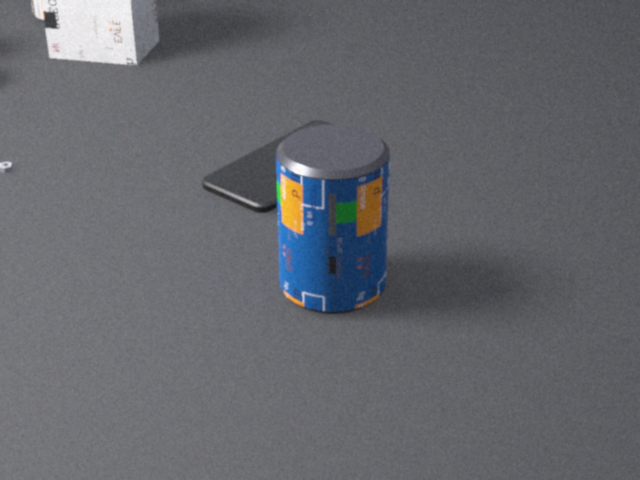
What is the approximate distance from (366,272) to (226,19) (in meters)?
0.574

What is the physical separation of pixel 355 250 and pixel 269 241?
0.124m

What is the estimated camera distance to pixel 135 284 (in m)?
0.779

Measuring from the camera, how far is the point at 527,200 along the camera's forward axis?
87.8cm

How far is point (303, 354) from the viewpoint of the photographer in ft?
2.329

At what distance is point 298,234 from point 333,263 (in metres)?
0.030

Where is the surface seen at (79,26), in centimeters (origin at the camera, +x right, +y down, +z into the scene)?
(-24.1, -21.4, 110.5)

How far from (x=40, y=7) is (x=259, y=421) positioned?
71.0 centimetres

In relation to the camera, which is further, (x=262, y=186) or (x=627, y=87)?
(x=627, y=87)

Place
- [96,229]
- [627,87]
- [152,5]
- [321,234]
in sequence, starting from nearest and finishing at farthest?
[321,234] → [96,229] → [627,87] → [152,5]

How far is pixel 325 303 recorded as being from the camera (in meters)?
0.739

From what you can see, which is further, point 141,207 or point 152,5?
point 152,5

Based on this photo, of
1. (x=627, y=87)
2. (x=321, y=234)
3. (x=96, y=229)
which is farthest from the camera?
(x=627, y=87)

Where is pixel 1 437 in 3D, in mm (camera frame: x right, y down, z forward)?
(-186, 115, 644)

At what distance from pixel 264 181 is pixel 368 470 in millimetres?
330

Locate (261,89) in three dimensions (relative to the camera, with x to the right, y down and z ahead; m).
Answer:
(-0.056, -0.145, 1.063)

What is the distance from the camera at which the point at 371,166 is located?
698mm

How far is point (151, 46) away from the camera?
1.148 m

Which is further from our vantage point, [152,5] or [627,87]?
[152,5]

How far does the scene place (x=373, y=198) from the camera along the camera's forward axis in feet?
2.322

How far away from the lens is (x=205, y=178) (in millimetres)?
894

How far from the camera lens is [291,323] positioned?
739mm

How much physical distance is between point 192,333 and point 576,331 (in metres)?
0.254
